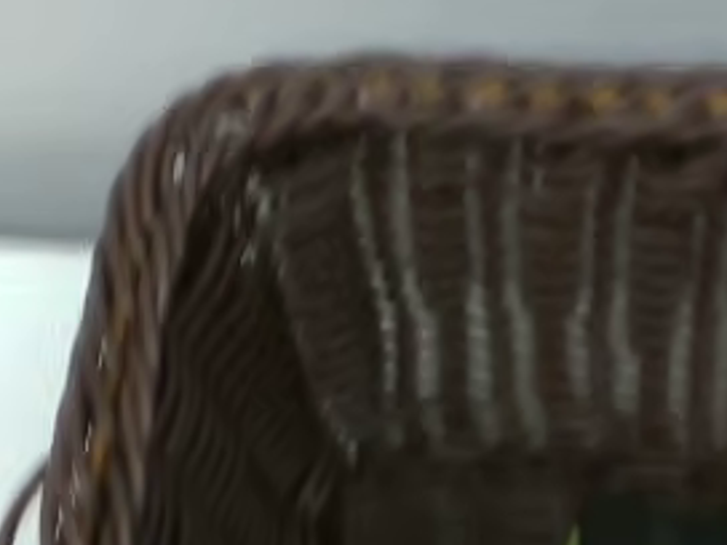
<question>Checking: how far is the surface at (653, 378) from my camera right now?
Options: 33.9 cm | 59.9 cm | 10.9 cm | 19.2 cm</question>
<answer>33.9 cm</answer>
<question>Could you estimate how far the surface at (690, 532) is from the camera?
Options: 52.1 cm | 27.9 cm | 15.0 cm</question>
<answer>27.9 cm</answer>
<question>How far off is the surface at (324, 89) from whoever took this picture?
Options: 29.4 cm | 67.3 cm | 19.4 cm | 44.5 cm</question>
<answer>29.4 cm</answer>
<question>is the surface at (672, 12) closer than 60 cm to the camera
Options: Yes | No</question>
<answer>Yes</answer>
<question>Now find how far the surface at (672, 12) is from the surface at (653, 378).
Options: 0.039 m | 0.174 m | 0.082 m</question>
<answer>0.082 m</answer>
